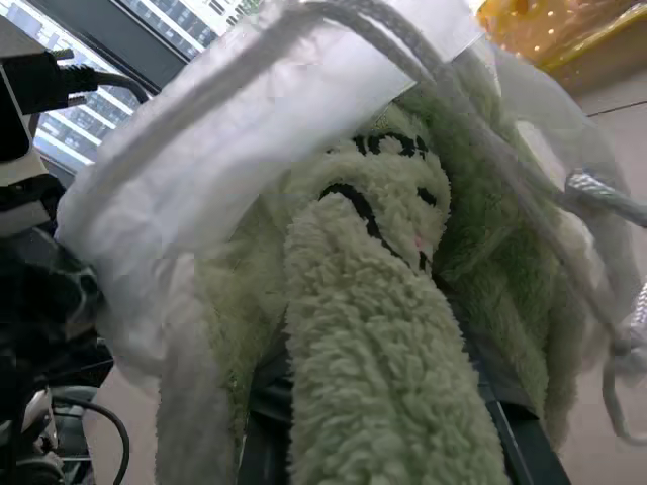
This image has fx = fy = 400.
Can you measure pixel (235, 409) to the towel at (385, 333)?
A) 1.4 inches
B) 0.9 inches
A)
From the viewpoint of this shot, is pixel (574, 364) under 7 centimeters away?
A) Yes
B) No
B)
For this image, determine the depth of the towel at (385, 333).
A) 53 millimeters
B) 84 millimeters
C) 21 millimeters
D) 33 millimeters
A)
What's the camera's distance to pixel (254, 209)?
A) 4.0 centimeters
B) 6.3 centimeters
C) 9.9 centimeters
C)
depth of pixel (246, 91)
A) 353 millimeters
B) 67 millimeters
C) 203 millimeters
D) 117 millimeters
D)
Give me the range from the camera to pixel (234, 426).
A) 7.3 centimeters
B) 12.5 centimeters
A)
